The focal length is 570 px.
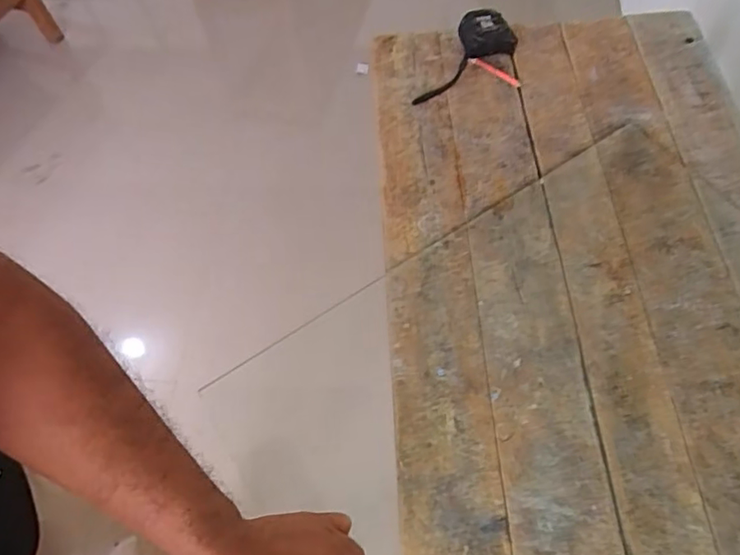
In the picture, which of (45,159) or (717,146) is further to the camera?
(45,159)

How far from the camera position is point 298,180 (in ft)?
6.005

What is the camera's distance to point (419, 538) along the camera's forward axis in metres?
0.498

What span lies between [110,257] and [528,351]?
4.912 feet

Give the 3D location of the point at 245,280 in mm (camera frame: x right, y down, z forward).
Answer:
(-392, 12, 1822)

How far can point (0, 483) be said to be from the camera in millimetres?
462

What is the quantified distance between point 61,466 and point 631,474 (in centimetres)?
46.1

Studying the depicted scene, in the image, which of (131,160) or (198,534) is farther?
(131,160)

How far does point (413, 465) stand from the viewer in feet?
1.742

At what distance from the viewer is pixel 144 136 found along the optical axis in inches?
68.81

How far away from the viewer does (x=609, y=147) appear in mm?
701

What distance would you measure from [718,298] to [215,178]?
4.975 ft

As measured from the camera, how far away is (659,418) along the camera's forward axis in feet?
1.727

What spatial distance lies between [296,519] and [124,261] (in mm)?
1464

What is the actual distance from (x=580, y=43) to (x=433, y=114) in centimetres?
24.6

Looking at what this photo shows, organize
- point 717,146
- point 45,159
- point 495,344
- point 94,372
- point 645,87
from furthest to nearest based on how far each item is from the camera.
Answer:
point 45,159
point 645,87
point 717,146
point 495,344
point 94,372

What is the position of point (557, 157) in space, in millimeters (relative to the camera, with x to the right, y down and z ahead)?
(234, -149, 701)

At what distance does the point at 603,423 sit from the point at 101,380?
434mm

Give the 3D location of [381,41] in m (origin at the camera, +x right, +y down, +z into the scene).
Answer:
(0.018, -0.338, 0.827)

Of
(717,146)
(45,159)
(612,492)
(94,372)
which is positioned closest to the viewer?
(94,372)

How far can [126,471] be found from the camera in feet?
1.217

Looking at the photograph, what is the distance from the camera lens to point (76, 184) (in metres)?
1.725

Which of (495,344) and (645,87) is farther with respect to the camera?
(645,87)
